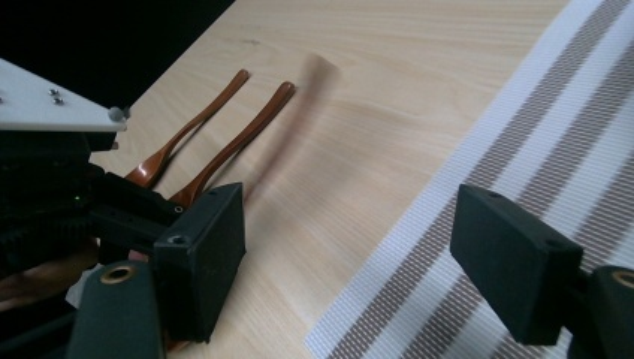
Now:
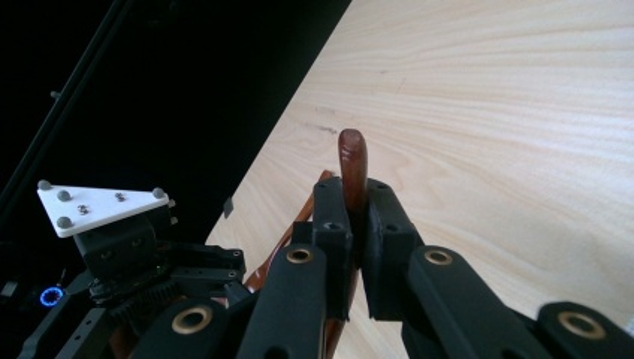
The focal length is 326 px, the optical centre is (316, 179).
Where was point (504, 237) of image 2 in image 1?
[393, 99]
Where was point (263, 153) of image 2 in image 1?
[175, 66]
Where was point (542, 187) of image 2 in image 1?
[427, 64]
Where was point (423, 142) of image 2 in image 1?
[340, 43]
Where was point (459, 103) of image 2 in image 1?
[376, 14]
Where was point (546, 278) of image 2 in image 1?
[419, 121]
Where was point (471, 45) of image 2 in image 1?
out of view
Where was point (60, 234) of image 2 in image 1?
out of view
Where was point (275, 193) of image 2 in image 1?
[183, 97]
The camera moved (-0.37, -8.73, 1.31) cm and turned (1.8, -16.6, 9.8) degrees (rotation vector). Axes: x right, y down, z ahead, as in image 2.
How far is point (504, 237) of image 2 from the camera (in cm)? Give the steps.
In image 1: (393, 99)
Lens distortion: small
With the camera's turn undone = (393, 99) rotated by (-1.8, 16.6, -9.8) degrees = (485, 80)
Disparity in y = 80 - 237 = -157 px
Pixels from centre = 80 - 179 = -99 px
Depth = (focal length × move down - pixels from centre × move ahead) / disparity = (326 × (-8.73) - (-99) × 1.31) / (-157) = (-2845.98 - (-129.69)) / (-157) = -2716.29 / (-157) = 17.3 cm
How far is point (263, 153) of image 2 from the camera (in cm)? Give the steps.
In image 1: (175, 66)
Lens distortion: small
With the camera's turn undone = (175, 66) rotated by (-1.8, 16.6, -9.8) degrees = (263, 102)
Disparity in y = 102 - 153 = -51 px
Pixels from centre = 102 - 179 = -77 px
Depth = (focal length × move down - pixels from centre × move ahead) / disparity = (326 × (-8.73) - (-77) × 1.31) / (-51) = (-2845.98 - (-100.87)) / (-51) = -2745.11 / (-51) = 53.8 cm
